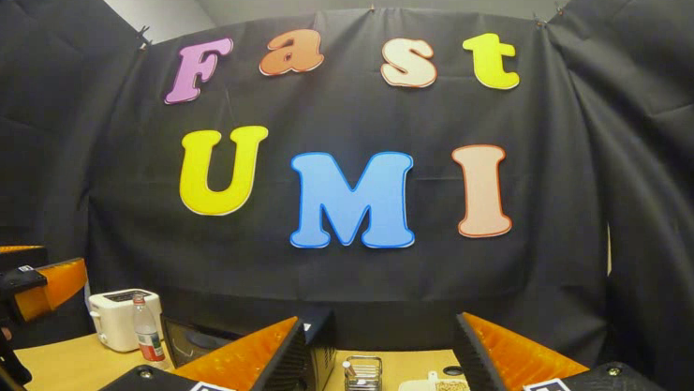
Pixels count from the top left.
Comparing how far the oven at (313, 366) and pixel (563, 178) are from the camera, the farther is pixel (563, 178).
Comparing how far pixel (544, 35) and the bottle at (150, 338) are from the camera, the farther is pixel (544, 35).
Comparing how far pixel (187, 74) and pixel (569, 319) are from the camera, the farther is pixel (187, 74).
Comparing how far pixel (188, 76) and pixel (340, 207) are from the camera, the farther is pixel (188, 76).
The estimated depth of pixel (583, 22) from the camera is seventy centimetres.
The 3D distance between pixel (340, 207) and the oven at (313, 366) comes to forty-nine centimetres.
